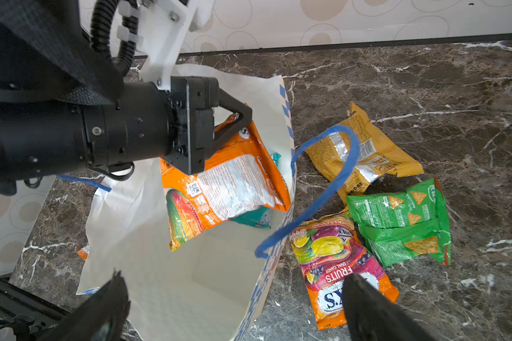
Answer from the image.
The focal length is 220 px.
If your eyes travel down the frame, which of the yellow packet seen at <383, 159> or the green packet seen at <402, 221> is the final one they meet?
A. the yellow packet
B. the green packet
B

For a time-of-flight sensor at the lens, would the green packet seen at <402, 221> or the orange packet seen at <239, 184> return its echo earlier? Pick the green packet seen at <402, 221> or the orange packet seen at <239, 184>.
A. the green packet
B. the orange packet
B

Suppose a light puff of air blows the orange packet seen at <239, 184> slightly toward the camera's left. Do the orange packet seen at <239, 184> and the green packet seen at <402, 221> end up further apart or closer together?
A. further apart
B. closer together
A

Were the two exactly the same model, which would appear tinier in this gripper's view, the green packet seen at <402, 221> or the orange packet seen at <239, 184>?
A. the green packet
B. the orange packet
A

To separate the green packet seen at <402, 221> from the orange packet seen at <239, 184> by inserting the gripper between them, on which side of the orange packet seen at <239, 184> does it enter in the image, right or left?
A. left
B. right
B

